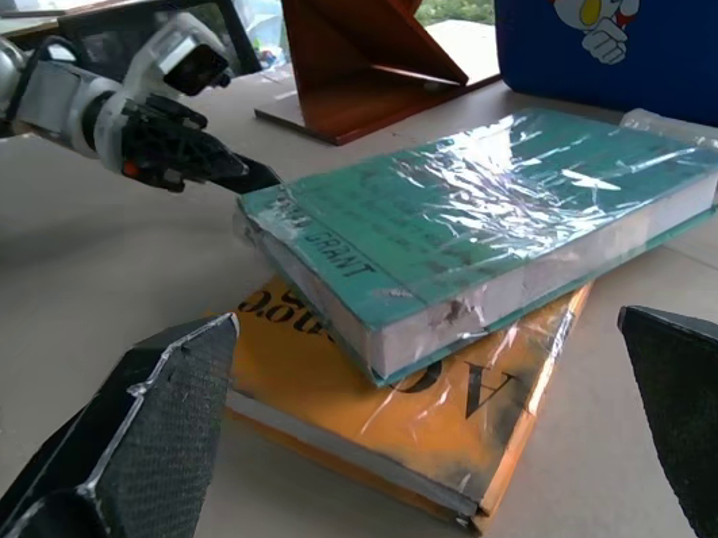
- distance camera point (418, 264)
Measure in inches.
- 9.3 in
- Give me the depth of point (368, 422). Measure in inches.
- 8.1 in
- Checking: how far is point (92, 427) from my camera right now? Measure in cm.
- 6.4 cm
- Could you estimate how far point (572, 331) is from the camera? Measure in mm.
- 260 mm
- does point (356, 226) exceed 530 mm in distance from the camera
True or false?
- false
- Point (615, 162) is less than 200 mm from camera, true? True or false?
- false
